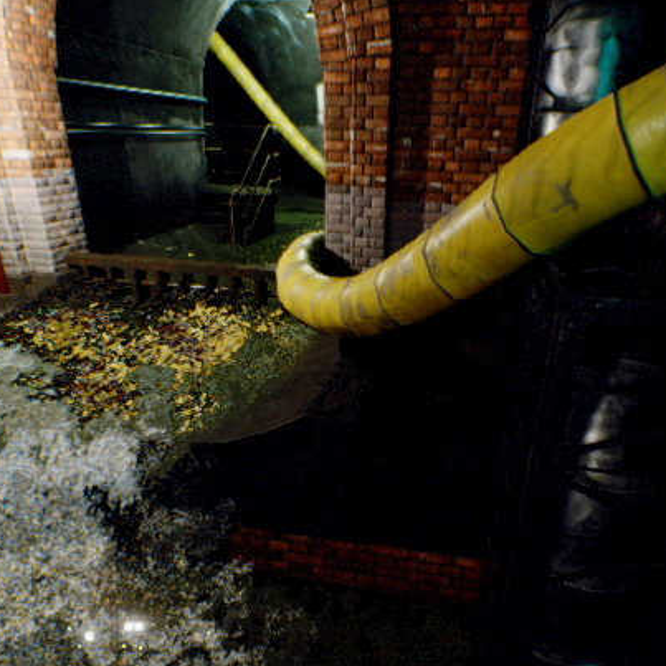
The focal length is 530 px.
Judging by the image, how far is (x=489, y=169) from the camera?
4.80 metres

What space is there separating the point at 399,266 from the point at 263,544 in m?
2.46

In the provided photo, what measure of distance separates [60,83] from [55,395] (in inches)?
167

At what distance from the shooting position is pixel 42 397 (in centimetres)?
503

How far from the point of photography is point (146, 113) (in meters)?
9.09

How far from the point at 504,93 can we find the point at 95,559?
17.8ft

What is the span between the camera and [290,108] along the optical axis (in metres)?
14.9

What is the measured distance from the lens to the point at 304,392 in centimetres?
389

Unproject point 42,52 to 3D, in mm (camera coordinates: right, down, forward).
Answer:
(-2992, -2881, 6052)

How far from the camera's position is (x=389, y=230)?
5201 mm

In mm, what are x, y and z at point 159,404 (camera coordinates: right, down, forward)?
(-1535, 661, 4836)

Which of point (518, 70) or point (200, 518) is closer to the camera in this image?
point (200, 518)

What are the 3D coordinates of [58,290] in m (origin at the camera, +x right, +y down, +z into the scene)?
(-3.07, -0.45, 6.32)

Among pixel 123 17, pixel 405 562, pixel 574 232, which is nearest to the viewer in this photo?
pixel 574 232

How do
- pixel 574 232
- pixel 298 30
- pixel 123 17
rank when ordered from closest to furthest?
pixel 574 232 < pixel 123 17 < pixel 298 30

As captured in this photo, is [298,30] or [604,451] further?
[298,30]

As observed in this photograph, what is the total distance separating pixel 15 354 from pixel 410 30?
15.1 ft

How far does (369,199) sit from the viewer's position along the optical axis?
5.06m

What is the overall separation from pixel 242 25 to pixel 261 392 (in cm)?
1242

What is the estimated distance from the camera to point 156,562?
180 inches

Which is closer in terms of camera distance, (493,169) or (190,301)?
(493,169)

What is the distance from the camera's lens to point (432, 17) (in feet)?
14.9

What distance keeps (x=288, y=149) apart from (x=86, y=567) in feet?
43.1
